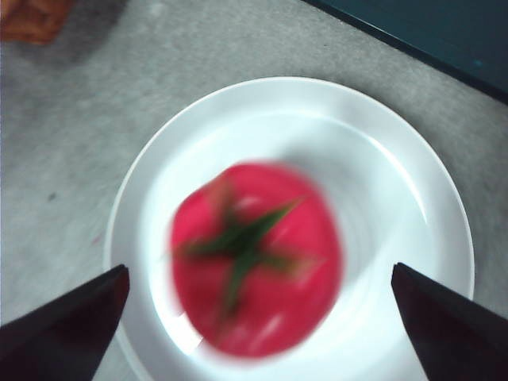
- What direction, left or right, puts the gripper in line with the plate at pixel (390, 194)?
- Right
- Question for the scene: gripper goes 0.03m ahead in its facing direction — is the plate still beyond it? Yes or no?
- Yes
